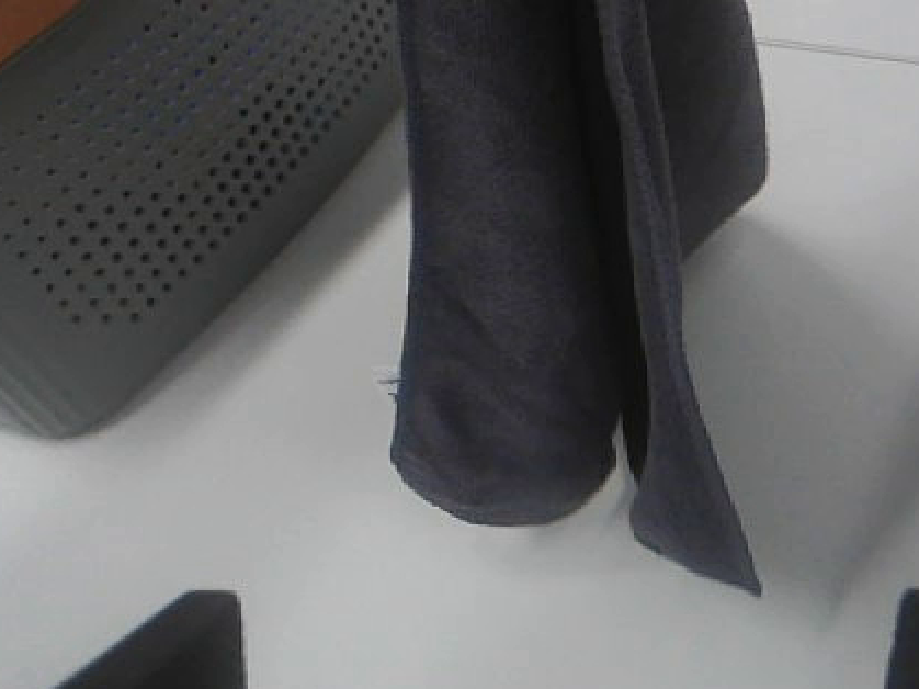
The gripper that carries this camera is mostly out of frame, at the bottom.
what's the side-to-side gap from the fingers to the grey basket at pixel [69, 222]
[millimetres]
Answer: 209 millimetres to the left
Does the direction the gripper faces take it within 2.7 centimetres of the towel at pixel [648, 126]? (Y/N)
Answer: N
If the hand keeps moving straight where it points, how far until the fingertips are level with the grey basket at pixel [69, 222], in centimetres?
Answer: 38.0 centimetres
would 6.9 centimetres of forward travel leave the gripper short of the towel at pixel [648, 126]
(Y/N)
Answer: Y
